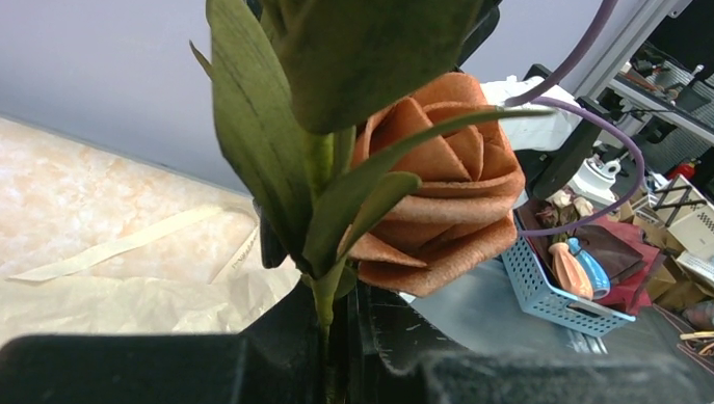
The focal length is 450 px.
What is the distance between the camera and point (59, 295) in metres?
0.521

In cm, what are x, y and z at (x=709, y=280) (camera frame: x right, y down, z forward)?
(203.9, 45.8, 262.7)

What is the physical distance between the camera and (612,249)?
95.1 cm

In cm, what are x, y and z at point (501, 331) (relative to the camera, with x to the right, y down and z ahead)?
(25.4, 22.9, 79.6)

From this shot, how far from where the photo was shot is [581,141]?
1.495 ft

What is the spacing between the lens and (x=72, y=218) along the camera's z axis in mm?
605

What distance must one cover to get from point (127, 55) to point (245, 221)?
0.322 meters

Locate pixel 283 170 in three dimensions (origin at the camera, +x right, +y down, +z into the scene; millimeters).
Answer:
(-14, -6, 86)

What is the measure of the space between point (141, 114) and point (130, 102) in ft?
0.088

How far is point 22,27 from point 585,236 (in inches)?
43.54

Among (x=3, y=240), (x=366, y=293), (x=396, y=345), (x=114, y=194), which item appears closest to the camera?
(x=396, y=345)

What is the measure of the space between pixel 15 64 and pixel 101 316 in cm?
46.9

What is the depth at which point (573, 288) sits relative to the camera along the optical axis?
2.731ft

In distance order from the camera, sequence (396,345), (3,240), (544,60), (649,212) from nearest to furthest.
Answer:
(396,345) < (3,240) < (544,60) < (649,212)

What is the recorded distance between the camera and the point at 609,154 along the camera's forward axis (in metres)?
1.363

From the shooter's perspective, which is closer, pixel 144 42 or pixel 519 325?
pixel 144 42

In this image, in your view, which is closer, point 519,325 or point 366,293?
point 366,293

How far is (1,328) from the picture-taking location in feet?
1.532

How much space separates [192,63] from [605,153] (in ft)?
3.952

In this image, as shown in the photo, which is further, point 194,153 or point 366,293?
point 194,153

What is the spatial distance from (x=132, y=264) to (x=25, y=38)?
406mm

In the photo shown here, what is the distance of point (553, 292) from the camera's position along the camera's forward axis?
80.7cm

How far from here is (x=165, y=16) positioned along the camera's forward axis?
0.660 metres
